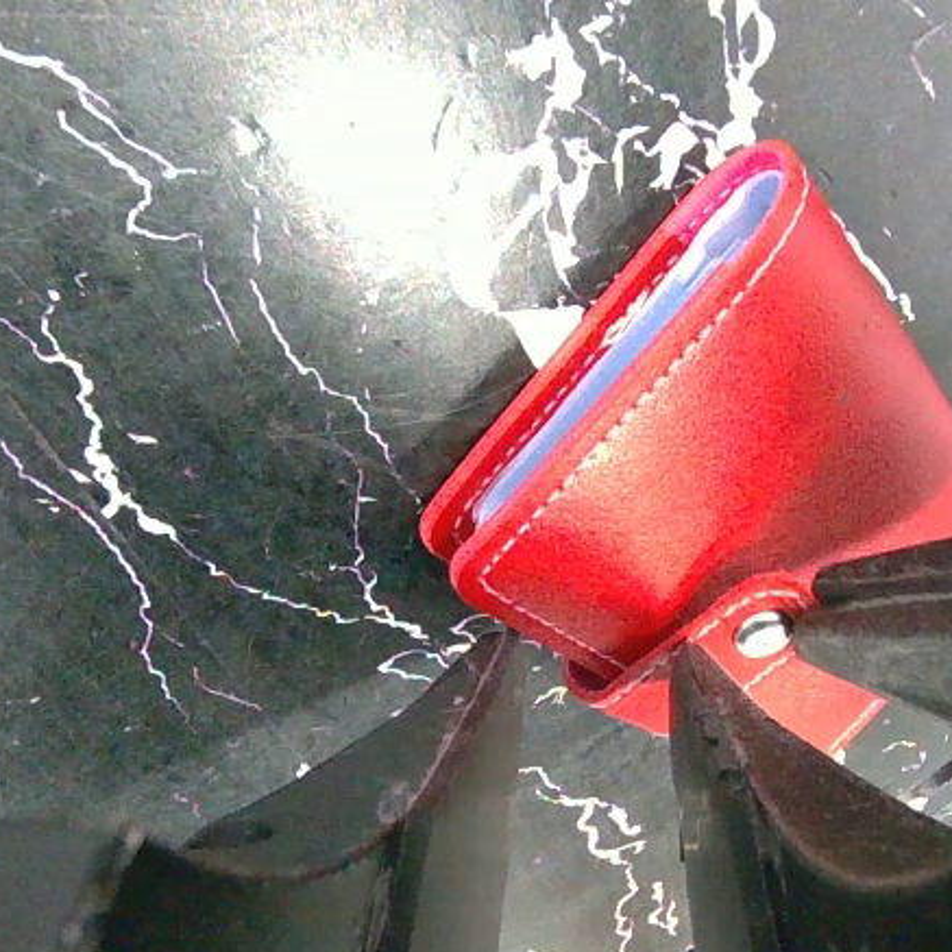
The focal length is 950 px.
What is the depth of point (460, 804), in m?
0.09
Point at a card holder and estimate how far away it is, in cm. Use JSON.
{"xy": [726, 447], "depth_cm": 13.4}
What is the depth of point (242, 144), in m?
0.10
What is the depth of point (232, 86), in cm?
10.0
